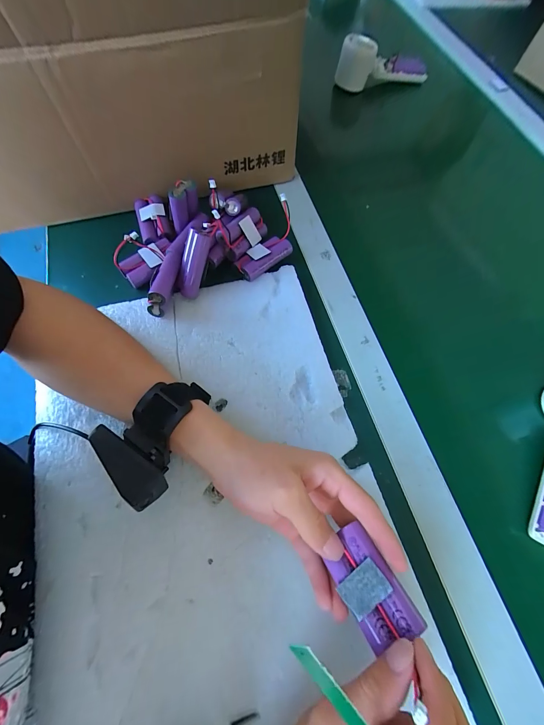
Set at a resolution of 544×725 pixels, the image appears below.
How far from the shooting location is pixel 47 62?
242 millimetres

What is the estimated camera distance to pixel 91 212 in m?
0.369

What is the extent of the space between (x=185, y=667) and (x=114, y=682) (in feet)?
0.154

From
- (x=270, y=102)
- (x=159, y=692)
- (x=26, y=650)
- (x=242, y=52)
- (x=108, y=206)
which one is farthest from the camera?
(x=108, y=206)

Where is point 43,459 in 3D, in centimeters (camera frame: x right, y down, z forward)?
(-20.0, 8.5, 26.5)

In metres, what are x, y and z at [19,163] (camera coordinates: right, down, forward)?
(-0.253, -0.199, 0.302)

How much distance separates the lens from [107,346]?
0.251 metres

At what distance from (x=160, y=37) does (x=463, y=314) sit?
122.8cm

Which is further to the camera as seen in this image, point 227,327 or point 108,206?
point 108,206

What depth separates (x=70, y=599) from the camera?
0.223 metres

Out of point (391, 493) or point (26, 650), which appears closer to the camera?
point (26, 650)

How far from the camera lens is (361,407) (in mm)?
306

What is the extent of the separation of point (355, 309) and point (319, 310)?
0.041 meters

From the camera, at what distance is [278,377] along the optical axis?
0.299m

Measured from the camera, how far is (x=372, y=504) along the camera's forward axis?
0.205 m

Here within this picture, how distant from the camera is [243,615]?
224mm

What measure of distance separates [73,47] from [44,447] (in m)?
0.330

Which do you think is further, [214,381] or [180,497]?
[214,381]

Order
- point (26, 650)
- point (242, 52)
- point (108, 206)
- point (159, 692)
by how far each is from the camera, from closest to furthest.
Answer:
point (26, 650) → point (159, 692) → point (242, 52) → point (108, 206)

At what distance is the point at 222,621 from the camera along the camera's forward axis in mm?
223

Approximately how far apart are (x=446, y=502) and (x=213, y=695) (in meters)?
0.229

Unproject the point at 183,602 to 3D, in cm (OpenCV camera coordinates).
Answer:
(-6.6, 18.0, 22.7)

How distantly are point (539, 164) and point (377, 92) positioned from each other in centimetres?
47.1
